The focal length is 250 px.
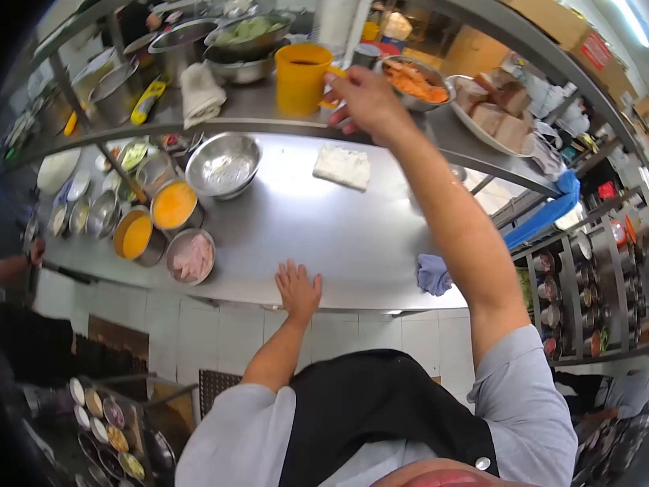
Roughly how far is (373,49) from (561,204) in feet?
2.039

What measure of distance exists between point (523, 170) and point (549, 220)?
0.201 m

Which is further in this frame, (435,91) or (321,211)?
(321,211)

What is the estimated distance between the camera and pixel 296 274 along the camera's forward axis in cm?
73.3

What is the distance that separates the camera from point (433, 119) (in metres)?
0.430

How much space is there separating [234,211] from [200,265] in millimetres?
230

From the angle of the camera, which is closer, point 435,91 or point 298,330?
point 435,91

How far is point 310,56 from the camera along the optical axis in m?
0.284

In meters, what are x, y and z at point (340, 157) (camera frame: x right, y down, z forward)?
(0.059, -0.333, 0.927)

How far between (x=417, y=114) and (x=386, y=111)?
22.4 centimetres

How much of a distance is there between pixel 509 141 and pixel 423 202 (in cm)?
26.8

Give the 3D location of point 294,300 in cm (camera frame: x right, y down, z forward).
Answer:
(-8.5, 15.9, 68.6)

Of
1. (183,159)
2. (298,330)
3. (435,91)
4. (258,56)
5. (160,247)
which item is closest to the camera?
(258,56)

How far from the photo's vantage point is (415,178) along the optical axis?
29.1cm

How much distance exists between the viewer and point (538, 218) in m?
0.525

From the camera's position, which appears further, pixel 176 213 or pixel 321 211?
pixel 321 211

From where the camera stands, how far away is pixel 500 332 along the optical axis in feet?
0.754

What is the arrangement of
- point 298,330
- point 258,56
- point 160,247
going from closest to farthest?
point 258,56 < point 298,330 < point 160,247

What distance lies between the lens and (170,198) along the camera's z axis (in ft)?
2.253

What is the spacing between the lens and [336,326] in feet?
5.065

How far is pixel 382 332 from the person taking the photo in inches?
65.47

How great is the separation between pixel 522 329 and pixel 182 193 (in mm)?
872

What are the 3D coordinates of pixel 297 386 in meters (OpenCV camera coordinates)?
(-0.047, 0.220, 0.341)
